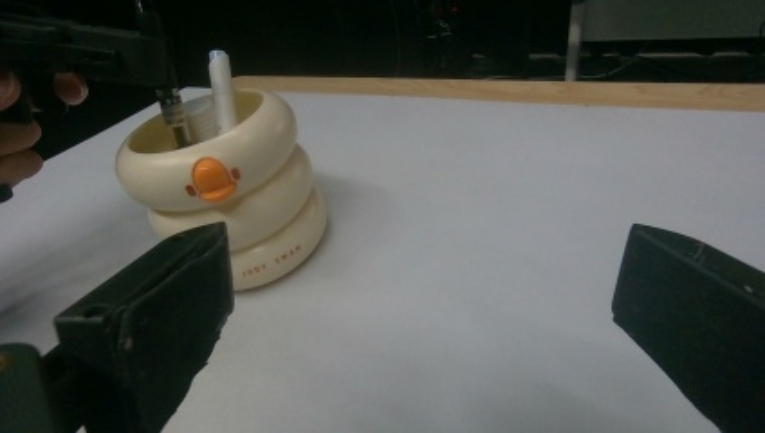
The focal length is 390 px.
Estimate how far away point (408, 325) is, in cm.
20.6
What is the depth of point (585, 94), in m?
0.401
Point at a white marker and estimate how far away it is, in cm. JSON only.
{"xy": [219, 67], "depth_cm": 21.7}
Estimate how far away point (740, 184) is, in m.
0.235
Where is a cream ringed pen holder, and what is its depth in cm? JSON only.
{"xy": [235, 179], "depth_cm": 19.6}
